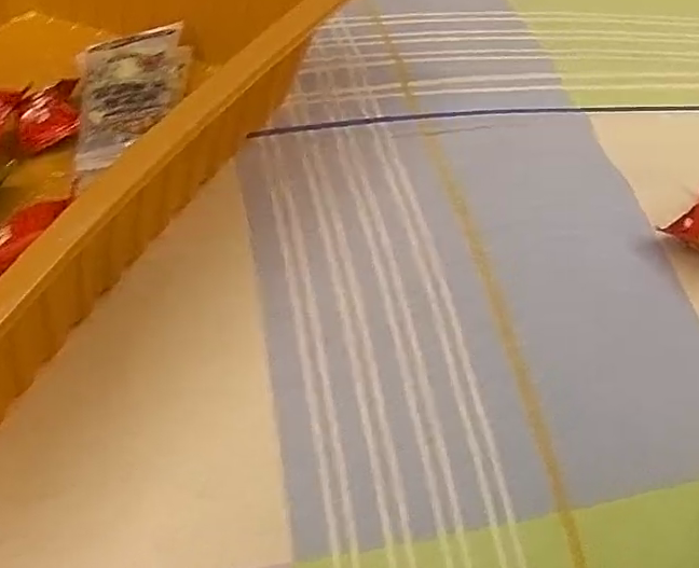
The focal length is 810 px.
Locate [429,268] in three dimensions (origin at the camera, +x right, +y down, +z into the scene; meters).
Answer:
(0.027, -0.005, 0.268)

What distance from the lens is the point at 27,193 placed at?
282 millimetres

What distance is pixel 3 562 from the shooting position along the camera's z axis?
19.6 cm

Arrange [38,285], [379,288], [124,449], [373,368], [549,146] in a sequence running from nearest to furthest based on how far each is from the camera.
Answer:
[38,285]
[124,449]
[373,368]
[379,288]
[549,146]

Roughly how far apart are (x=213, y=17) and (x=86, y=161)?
93 millimetres

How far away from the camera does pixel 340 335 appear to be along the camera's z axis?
248 millimetres

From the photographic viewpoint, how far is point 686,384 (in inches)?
9.45

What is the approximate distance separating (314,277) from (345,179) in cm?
4.9

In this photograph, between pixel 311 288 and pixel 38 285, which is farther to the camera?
pixel 311 288

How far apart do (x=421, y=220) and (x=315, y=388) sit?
79 mm

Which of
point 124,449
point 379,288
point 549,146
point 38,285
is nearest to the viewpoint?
point 38,285

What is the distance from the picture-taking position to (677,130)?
32.7cm

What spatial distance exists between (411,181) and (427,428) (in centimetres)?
10.5

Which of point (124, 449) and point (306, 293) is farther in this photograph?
point (306, 293)

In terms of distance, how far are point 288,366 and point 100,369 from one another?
5.8 cm

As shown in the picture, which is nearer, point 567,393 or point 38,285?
point 38,285

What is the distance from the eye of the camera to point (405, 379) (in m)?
0.238

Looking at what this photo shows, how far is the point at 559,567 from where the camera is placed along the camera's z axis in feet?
0.655

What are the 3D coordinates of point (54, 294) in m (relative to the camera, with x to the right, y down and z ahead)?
(-0.081, 0.001, 0.212)

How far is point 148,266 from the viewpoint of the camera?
265mm

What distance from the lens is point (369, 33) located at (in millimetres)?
360

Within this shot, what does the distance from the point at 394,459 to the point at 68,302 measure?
10.5 centimetres

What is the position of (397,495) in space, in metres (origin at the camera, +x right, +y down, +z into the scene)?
(0.013, 0.057, 0.214)
